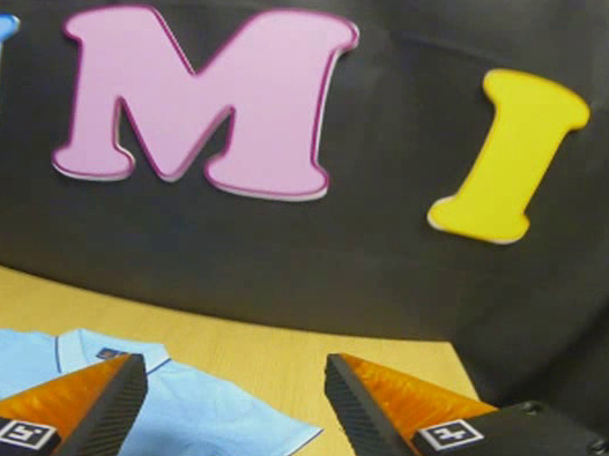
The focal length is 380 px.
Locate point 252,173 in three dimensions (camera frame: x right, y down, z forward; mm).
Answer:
(-72, -87, 510)

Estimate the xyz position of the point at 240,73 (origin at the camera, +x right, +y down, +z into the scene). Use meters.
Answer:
(-0.078, -0.235, 0.448)

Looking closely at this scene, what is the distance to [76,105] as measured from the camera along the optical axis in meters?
0.422

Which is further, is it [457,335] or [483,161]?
[457,335]

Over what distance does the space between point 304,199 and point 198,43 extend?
293mm

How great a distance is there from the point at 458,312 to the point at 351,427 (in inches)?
24.74

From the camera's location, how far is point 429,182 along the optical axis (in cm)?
53.6

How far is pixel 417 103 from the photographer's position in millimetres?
480

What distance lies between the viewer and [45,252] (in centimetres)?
55.9

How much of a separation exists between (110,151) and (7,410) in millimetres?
471

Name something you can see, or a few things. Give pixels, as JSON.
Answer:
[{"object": "light blue short-sleeved shirt", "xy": [176, 436]}]

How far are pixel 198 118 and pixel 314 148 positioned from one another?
16.7 cm

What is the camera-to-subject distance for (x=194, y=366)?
0.548 meters

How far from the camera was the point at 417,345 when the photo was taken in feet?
2.447

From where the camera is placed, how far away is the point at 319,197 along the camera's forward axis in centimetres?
53.8

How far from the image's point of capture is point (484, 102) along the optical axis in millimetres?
474

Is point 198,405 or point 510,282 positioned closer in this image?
point 198,405
